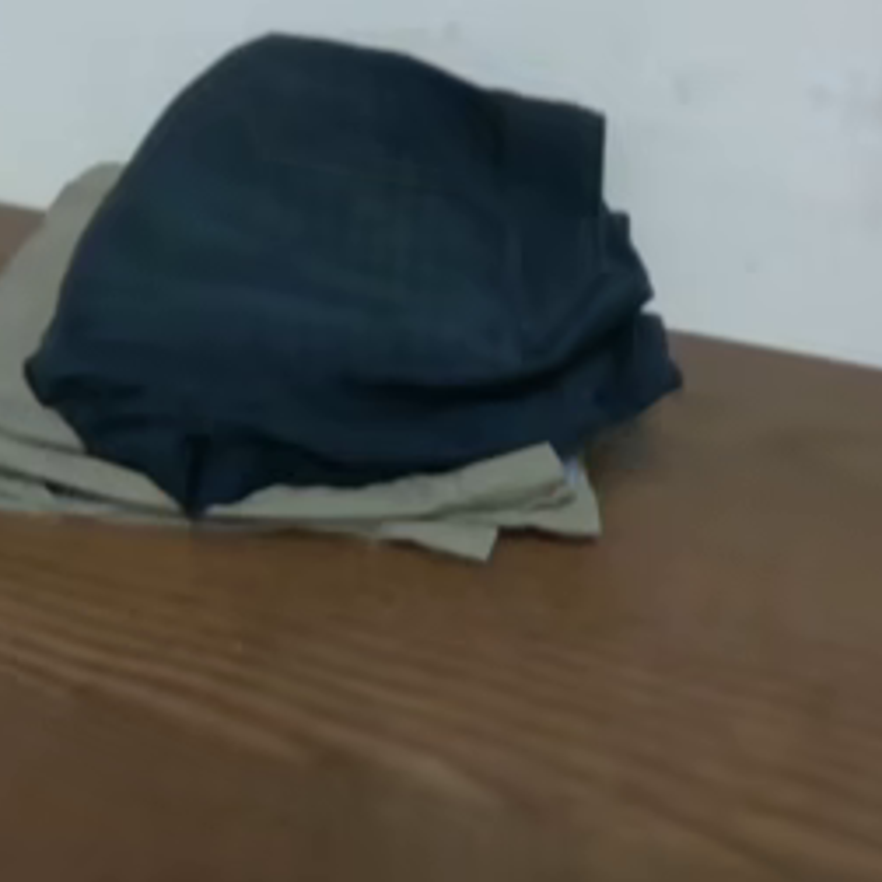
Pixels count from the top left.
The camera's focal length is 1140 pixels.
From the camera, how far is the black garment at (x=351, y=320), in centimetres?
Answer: It's about 43.8 centimetres away.
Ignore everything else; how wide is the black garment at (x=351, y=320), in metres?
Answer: I'd put it at 0.257 metres.
